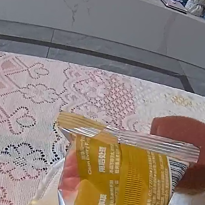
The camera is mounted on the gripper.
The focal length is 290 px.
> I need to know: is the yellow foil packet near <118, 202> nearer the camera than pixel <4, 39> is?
yes
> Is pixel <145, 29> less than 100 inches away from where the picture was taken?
yes
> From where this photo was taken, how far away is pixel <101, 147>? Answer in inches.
about 6 inches
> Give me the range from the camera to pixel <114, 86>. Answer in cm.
about 51 centimeters
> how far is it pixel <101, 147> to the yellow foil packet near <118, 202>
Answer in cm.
about 3 centimeters
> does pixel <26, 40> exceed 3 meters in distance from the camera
no
